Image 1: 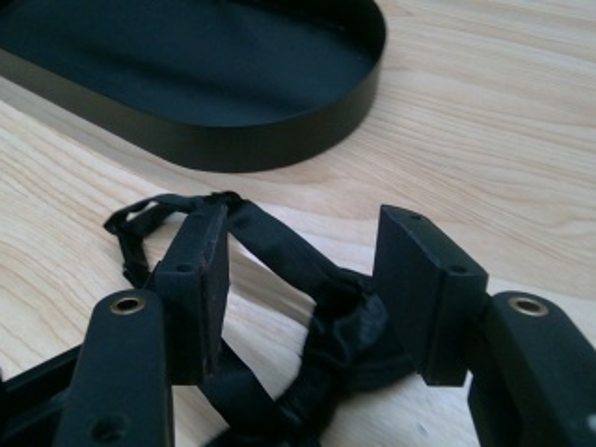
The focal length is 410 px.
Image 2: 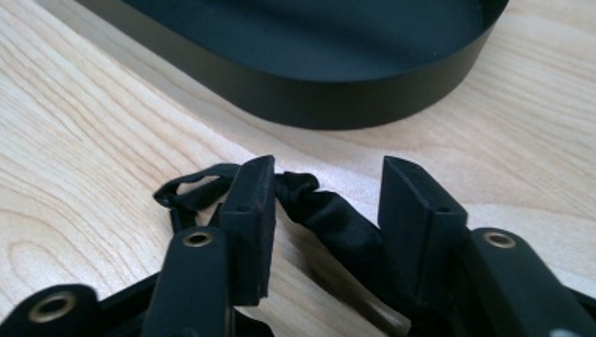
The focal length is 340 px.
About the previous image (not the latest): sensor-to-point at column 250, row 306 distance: 16 centimetres
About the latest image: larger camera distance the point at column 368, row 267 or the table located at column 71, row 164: the table located at column 71, row 164
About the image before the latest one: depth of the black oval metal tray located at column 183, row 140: 18 centimetres
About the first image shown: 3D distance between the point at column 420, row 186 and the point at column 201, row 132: 10 centimetres
